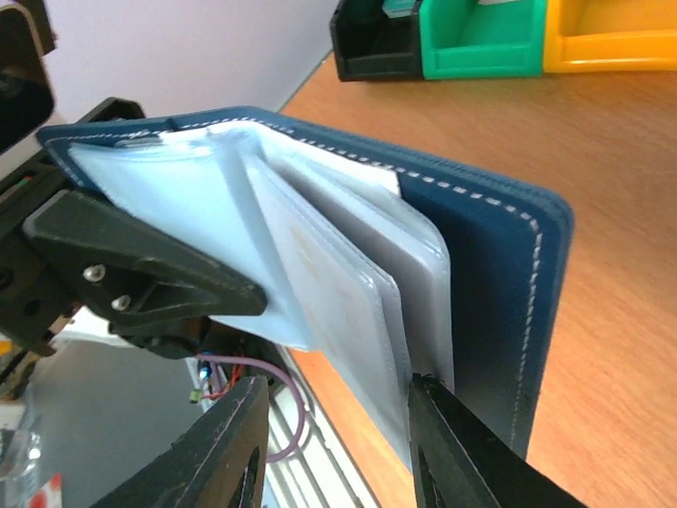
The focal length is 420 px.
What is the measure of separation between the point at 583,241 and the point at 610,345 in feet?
0.276

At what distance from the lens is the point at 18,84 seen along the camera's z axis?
0.404ft

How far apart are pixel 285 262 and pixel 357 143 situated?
0.054 m

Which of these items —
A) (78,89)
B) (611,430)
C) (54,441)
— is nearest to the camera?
(611,430)

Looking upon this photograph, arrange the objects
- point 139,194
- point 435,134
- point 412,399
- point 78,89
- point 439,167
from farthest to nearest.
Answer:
point 78,89
point 435,134
point 139,194
point 412,399
point 439,167

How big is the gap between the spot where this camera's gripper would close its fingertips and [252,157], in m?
0.061

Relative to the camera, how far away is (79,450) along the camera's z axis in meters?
0.597

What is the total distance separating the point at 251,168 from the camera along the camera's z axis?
103 mm

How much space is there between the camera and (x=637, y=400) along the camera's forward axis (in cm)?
28.6

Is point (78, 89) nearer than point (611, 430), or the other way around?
point (611, 430)

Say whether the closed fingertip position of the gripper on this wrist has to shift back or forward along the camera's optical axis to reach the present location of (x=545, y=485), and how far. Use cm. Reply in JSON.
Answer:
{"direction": "back", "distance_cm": 4.3}

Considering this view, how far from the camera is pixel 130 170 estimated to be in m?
0.123

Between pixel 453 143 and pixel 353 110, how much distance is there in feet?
0.504

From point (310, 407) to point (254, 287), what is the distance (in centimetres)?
31.6

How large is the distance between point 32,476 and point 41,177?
0.714 metres

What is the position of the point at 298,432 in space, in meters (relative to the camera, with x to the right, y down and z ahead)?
(-0.037, 0.180, 0.412)

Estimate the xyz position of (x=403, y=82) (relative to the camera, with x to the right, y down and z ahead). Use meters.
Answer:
(0.082, -0.204, 0.501)

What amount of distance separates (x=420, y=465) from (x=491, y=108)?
1.355ft

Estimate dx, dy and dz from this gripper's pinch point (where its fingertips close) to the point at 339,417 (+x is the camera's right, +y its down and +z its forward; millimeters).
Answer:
(3, 128, 307)

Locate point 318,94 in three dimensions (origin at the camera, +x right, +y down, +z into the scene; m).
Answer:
(-0.023, -0.217, 0.578)

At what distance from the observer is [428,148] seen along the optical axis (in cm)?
45.0

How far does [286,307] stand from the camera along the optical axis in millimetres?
146

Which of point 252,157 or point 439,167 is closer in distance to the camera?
point 439,167

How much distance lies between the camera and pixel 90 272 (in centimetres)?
15.0

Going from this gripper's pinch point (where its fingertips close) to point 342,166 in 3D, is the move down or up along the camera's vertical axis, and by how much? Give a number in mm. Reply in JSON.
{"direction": "up", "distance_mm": 51}

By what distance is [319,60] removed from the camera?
684mm

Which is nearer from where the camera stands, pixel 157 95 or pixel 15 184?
pixel 15 184
